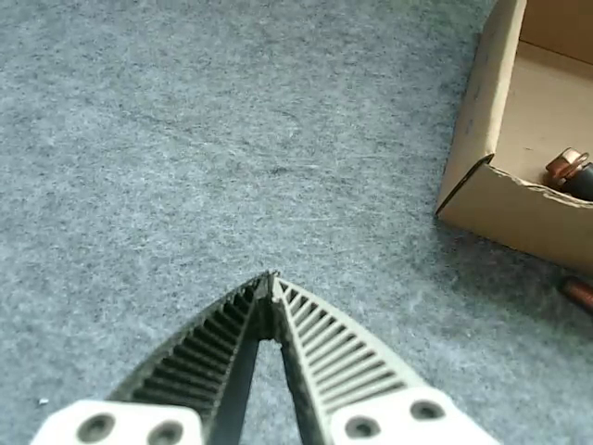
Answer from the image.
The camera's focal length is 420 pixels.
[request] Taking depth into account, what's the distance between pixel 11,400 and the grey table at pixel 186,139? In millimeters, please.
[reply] 133 millimeters
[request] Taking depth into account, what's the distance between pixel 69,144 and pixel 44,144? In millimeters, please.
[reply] 12 millimeters
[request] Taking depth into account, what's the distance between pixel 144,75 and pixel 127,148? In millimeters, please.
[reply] 50 millimeters
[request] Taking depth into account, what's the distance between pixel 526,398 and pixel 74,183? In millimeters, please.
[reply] 218 millimeters
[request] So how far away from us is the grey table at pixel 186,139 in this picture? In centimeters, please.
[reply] 21.4 centimeters
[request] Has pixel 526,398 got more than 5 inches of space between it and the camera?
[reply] Yes
